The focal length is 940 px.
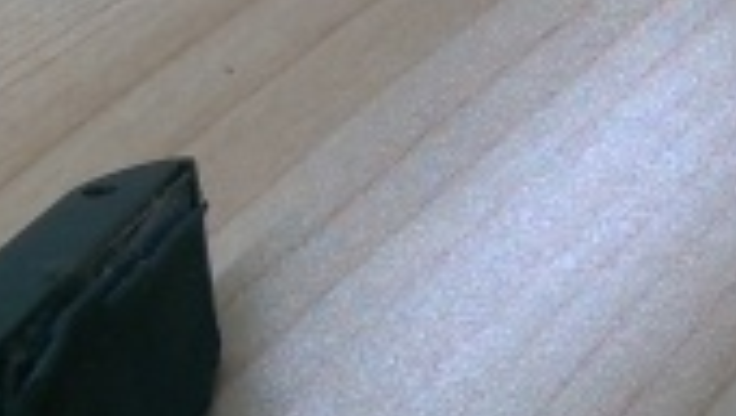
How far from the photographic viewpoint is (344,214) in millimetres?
112

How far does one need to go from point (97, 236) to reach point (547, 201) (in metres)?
0.051

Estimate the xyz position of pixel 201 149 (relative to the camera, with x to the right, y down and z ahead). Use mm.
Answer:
(-19, -7, 118)

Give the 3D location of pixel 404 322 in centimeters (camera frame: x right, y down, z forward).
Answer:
(0.4, 1.3, 10.5)

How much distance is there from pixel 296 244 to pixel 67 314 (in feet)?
0.133

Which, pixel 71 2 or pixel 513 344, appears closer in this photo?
pixel 513 344

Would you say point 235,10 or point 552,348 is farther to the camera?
point 235,10

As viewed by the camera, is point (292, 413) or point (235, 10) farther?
point (235, 10)

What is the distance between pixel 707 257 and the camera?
0.103m

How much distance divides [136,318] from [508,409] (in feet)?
0.131

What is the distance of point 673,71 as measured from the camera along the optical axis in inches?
4.51

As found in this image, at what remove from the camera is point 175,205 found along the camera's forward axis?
3.55 inches

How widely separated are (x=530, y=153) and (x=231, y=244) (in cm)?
3.7

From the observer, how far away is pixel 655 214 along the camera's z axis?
10.6 cm

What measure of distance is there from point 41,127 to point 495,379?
0.064 m

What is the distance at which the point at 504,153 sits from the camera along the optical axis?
113 mm

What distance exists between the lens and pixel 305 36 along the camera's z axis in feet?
0.406

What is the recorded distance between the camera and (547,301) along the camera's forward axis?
0.341 feet

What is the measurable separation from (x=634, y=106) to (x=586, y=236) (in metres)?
0.019

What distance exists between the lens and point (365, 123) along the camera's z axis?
0.117 m

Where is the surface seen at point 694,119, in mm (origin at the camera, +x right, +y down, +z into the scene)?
(40, -11, 111)
